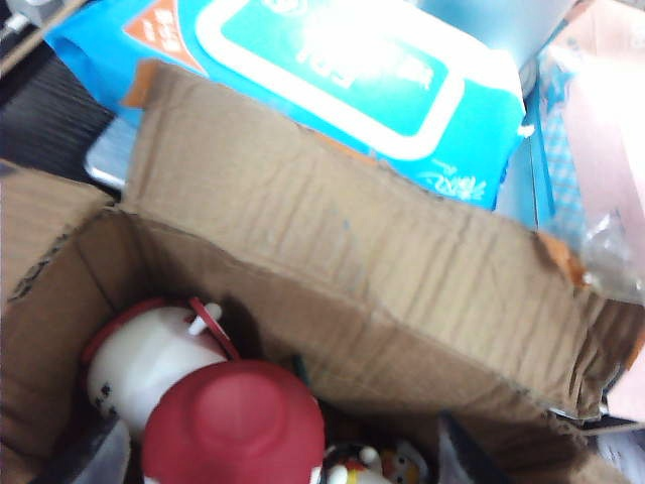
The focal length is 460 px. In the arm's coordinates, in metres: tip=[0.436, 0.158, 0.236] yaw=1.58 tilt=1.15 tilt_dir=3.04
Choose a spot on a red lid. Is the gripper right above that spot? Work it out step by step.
Red lid: pixel (240, 422)
Spot straight below the gripper: (252, 467)
Error right in the image: about -0.006 m
Error up in the image: about 0.014 m
Image right, in the arm's axes = (cos(yaw), sin(yaw)) = (cos(1.58), sin(1.58)) = (-0.009, 1.000)
Image up, in the arm's axes = (-sin(yaw), cos(yaw)) = (-1.000, -0.009)
Move = error right * image right + error up * image up = -0.006 * (-0.009, 1.000) + 0.014 * (-1.000, -0.009) = (-0.014, -0.006) m
Goal = tip + move = (0.436, 0.158) + (-0.014, -0.006) = (0.422, 0.152) m
Length of the move = sqrt((-0.014)^2 + (-0.006)^2) = 0.015 m
Lined up (within 0.02 m)? 0.015 < 0.02, so yes
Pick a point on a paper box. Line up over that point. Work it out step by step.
Paper box: pixel (419, 305)
Spot straight below the gripper: (252, 467)
Error right in the image: about 0.055 m
Error up in the image: about 0.056 m
Image right, in the arm's axes = (cos(yaw), sin(yaw)) = (cos(1.58), sin(1.58)) = (-0.009, 1.000)
Image up, in the arm's axes = (-sin(yaw), cos(yaw)) = (-1.000, -0.009)
Move = error right * image right + error up * image up = 0.055 * (-0.009, 1.000) + 0.056 * (-1.000, -0.009) = (-0.056, 0.054) m
Goal = tip + move = (0.436, 0.158) + (-0.056, 0.054) = (0.380, 0.212) m
Length of the move = sqrt((-0.056)^2 + 0.054^2) = 0.078 m
Lined up to begin with (within 0.02 m)? 0.078 >= 0.02, so no
